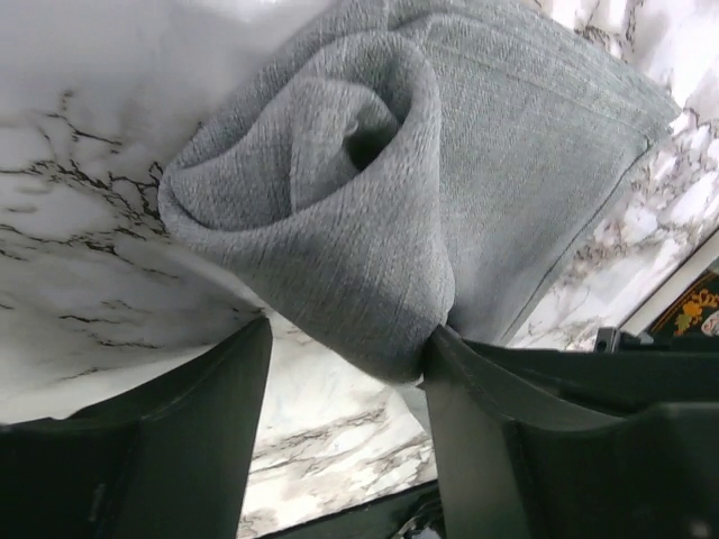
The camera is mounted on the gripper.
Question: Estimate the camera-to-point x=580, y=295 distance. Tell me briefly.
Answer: Roughly 322mm from the viewpoint.

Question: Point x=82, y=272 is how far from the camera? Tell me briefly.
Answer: Looks like 103mm.

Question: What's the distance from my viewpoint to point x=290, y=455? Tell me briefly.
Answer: Point x=290, y=455 sits about 226mm away.

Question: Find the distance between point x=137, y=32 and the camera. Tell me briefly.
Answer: That's 80mm.

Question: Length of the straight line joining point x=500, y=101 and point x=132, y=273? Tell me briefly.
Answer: Roughly 118mm in a straight line.

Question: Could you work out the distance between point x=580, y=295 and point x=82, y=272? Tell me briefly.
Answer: Around 316mm.

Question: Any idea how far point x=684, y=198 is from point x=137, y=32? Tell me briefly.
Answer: Close to 359mm.

